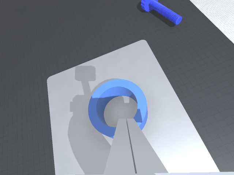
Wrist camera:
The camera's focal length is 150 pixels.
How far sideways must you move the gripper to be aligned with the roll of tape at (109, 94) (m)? For the roll of tape: 0.024 m left.
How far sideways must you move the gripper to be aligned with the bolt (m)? For the bolt: 0.101 m right.
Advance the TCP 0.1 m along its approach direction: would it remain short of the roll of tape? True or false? true
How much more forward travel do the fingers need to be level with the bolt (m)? I'd say 0.254 m.
